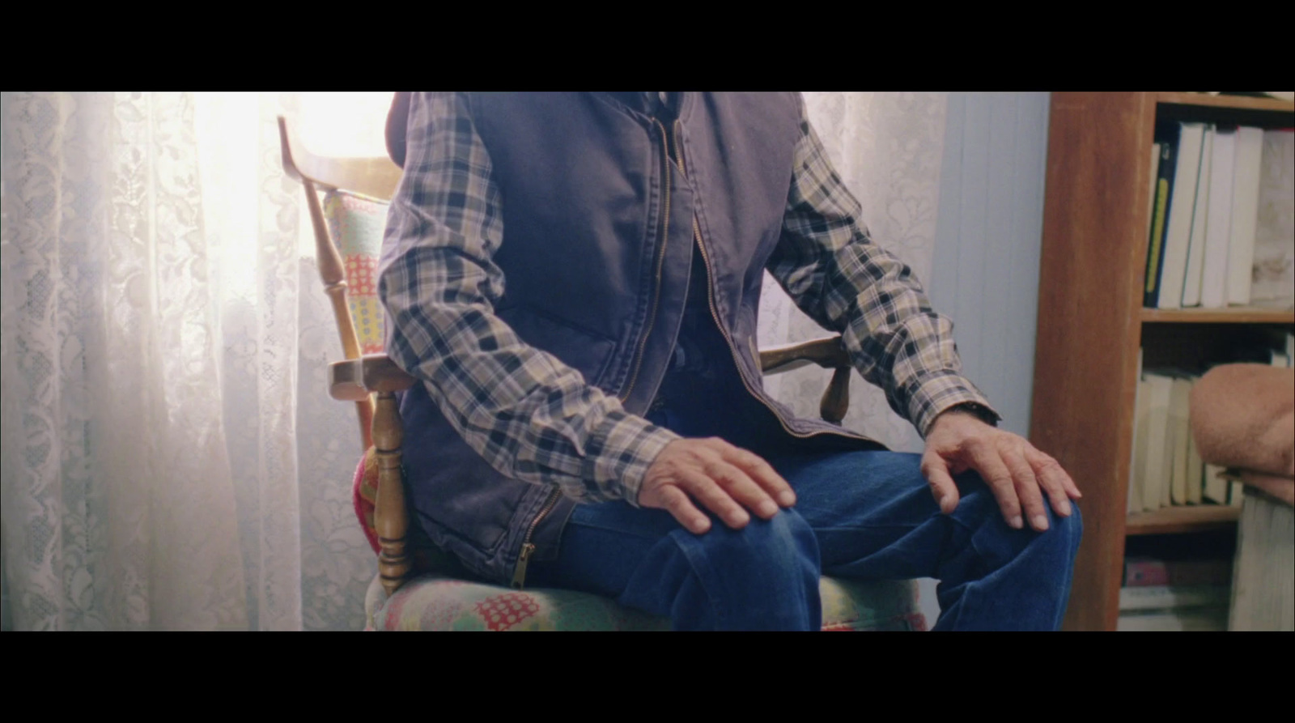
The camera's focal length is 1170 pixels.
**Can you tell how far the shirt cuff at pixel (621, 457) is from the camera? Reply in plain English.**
1.10 m from the camera.

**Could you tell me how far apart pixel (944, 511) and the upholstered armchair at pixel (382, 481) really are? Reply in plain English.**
Around 0.60 m.

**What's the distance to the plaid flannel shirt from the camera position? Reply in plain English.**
Around 1.14 m.

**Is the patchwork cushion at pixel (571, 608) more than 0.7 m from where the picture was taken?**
Yes

